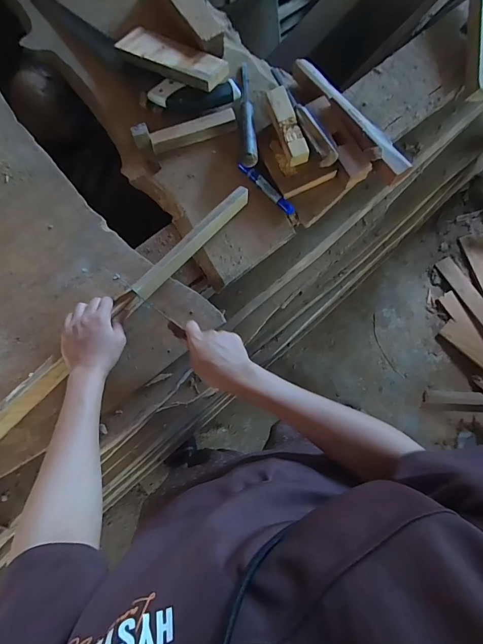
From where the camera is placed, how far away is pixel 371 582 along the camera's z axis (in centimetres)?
19.1

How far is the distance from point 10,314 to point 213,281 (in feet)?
1.16

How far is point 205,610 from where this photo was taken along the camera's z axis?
0.673ft

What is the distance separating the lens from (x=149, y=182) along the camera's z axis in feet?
2.16

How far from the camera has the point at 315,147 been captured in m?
0.60

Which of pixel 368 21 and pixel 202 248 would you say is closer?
pixel 202 248

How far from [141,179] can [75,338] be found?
1.093 feet

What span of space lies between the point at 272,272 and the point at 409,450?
452 mm

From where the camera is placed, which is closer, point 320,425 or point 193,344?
point 320,425

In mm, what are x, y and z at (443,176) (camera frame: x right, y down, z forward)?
(590, -426, 1037)

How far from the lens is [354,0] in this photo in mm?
816

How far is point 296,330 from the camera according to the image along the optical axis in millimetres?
1009

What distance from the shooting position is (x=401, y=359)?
1.45m

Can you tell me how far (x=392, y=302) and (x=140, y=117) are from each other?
1.20 m

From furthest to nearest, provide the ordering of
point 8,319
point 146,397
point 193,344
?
point 146,397, point 8,319, point 193,344

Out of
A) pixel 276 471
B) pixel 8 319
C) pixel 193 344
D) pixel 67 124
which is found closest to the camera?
pixel 276 471

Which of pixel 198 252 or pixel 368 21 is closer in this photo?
pixel 198 252

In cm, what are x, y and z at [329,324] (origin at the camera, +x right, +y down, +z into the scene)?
(35.7, 1.1, 143.5)

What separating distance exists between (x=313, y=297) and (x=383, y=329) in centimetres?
65.2

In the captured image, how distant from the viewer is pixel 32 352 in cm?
59.7

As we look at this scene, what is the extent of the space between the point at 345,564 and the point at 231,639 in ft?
0.24

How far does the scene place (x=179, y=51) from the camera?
2.176ft

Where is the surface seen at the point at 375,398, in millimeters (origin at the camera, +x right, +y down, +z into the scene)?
(530, 302, 1399)
